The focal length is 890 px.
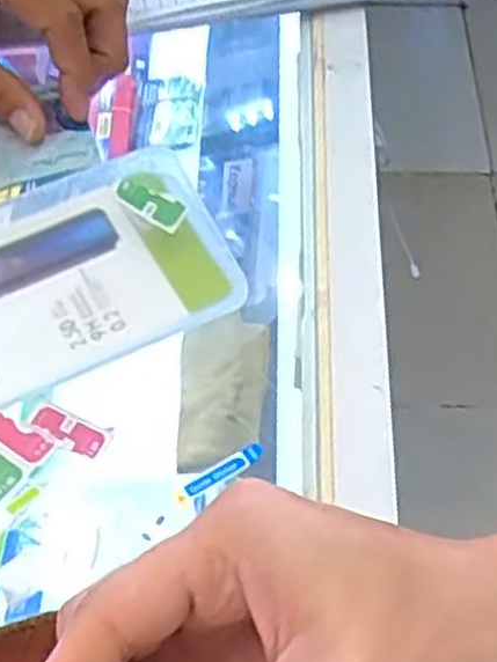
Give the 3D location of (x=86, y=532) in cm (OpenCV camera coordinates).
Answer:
(-10.4, 13.2, 58.0)

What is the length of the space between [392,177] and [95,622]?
73.74 inches

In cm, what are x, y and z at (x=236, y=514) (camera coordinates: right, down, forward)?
(-0.3, 4.8, 22.8)

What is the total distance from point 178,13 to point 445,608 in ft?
1.305

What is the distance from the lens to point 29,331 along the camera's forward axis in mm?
406

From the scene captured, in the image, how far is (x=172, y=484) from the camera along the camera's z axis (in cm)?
57.8

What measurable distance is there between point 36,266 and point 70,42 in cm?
11.6

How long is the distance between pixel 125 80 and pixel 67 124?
0.417 m

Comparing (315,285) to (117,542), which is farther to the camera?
(117,542)

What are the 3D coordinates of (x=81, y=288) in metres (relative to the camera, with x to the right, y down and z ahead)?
(-0.075, -0.018, 0.416)

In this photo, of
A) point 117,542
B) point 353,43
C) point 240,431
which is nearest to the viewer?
point 353,43

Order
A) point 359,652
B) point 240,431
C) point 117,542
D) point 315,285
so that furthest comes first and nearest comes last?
point 240,431, point 117,542, point 315,285, point 359,652

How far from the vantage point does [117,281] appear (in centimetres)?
41.6

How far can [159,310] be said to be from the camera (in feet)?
1.339

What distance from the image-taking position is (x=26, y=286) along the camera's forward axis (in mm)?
419

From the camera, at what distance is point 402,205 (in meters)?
1.928

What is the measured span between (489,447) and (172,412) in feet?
3.623

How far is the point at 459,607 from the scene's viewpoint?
0.216 m

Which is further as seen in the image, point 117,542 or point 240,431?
point 240,431

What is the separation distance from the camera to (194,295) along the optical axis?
16.25 inches

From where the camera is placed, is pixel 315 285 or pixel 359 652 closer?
pixel 359 652

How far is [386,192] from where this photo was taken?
6.345 ft

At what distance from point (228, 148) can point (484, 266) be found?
88.3 centimetres
